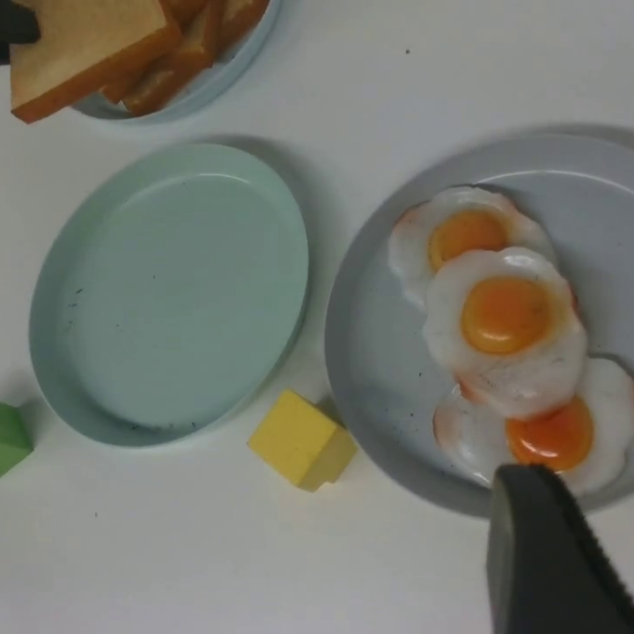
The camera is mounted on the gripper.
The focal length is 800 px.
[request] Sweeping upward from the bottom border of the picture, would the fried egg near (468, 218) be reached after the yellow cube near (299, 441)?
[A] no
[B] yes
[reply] [B]
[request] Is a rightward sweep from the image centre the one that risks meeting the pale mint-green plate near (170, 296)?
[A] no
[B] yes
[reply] [A]
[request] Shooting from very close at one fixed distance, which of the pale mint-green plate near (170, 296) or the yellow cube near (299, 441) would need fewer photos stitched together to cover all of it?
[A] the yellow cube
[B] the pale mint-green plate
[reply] [A]
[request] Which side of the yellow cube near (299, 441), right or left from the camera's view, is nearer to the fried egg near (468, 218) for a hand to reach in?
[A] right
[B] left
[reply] [A]
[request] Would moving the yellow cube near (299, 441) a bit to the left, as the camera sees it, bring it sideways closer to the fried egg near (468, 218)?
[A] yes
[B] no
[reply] [B]
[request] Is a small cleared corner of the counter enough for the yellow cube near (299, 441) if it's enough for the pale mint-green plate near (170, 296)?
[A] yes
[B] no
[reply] [A]
